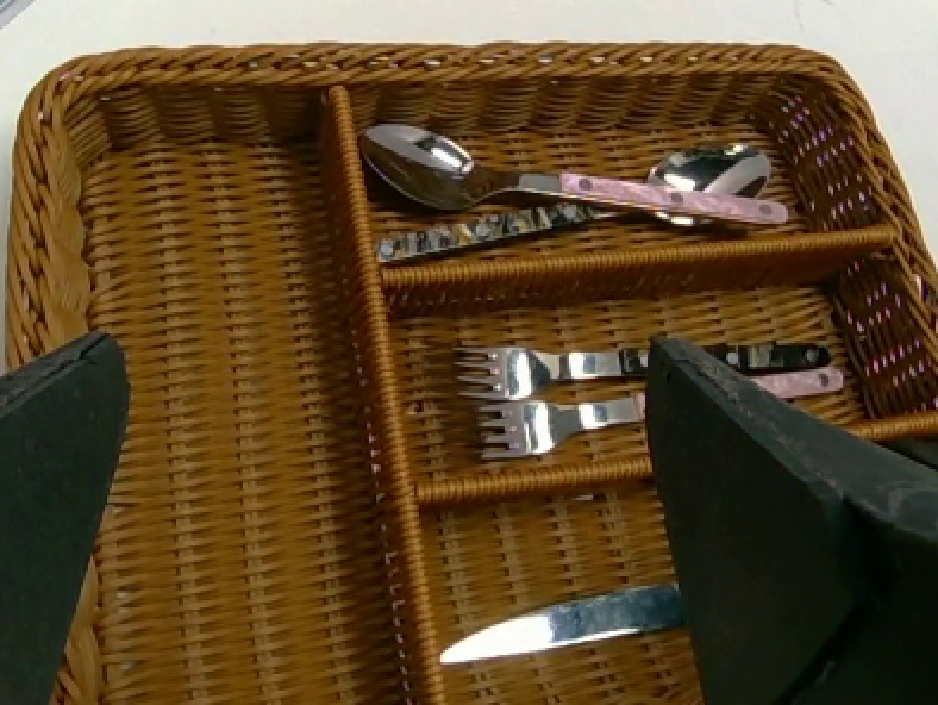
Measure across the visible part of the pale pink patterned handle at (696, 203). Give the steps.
Actual span ≈ 11.4 cm
Edge pixels: (559, 186), (786, 214)
Span in pixels = sqrt((786 - 559)^2 + (214 - 186)^2) = 229 px
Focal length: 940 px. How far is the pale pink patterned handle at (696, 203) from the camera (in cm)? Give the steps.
Distance = focal length * actual span / span in pixels = 940 * 11.4 / 229 = 46.8 cm
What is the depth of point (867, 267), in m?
0.453
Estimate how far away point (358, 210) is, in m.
0.370
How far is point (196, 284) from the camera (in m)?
0.397
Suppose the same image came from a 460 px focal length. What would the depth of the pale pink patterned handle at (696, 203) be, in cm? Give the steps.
Distance = focal length * actual span / span in pixels = 460 * 11.4 / 229 = 22.9 cm
